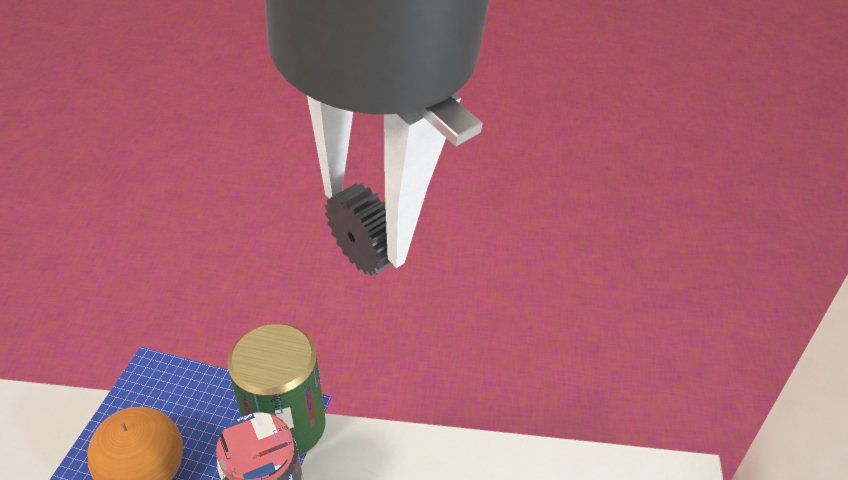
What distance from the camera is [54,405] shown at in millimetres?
765

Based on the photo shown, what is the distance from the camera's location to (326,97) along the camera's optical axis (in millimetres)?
293

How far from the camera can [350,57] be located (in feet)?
0.902

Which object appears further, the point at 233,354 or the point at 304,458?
the point at 304,458

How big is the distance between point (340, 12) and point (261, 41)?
2.332 metres

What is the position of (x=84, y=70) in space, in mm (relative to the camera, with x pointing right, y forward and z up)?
(-995, 2357, 497)

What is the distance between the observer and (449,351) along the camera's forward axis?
164.8 centimetres

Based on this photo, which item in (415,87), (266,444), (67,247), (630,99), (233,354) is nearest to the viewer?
(415,87)

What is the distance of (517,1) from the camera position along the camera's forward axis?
2.674 m

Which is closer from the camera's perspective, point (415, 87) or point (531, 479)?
point (415, 87)

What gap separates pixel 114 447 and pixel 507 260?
49.70 inches

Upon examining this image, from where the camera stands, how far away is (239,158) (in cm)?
207.9

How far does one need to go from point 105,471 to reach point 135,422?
4.4 cm

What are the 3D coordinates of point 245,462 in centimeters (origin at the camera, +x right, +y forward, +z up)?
(-13.1, 58.9, -16.3)

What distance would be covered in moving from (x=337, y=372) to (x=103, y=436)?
0.953 metres

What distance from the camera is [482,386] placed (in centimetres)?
158.8

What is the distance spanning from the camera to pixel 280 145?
2119 mm
